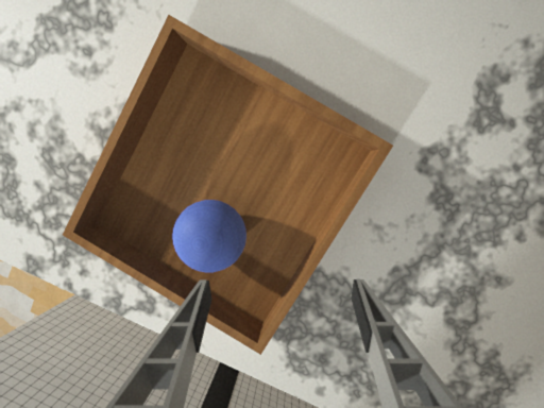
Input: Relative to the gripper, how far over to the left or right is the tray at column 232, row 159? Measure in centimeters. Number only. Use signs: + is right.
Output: -4.0
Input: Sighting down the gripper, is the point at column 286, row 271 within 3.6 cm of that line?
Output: no
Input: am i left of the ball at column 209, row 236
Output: no
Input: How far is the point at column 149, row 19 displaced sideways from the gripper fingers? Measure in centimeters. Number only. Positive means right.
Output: -11.0
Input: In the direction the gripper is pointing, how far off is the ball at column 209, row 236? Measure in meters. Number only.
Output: 0.073
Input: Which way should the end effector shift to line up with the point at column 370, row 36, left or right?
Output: right
